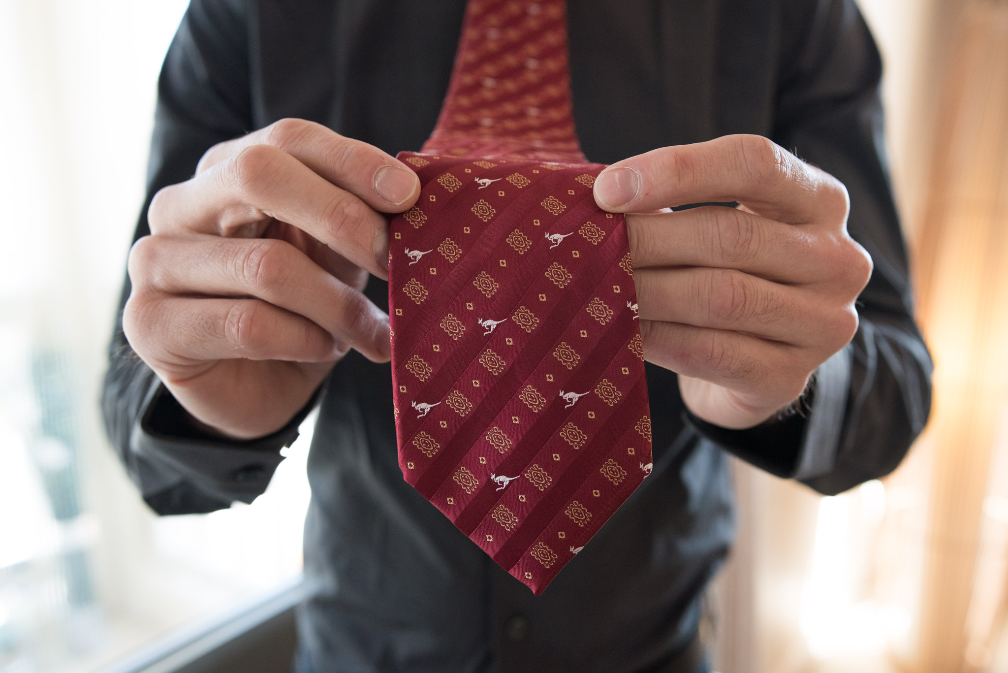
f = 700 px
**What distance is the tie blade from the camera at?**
roughly 24 centimetres

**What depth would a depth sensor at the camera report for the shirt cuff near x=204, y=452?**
roughly 33 centimetres

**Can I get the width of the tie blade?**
roughly 8 centimetres

